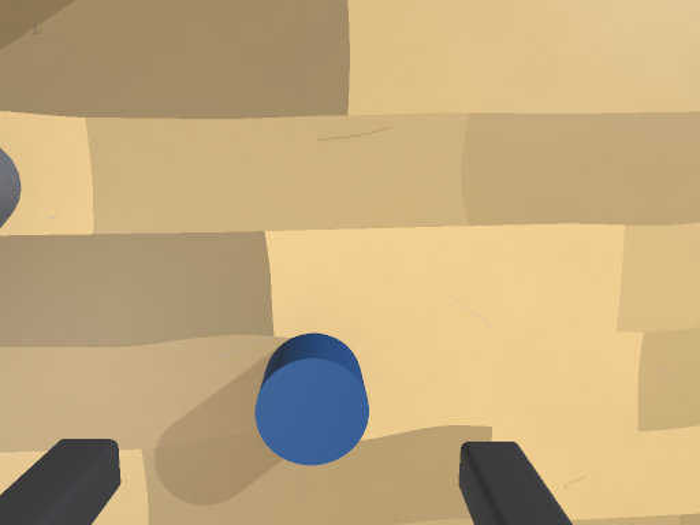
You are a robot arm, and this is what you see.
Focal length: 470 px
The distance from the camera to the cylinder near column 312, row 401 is 13 cm.
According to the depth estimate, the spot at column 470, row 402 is 16 cm from the camera.
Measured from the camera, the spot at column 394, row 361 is 16 cm away.
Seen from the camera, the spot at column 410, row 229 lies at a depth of 15 cm.
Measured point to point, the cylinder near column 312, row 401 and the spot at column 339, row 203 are 6 cm apart.
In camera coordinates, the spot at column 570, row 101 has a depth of 15 cm.
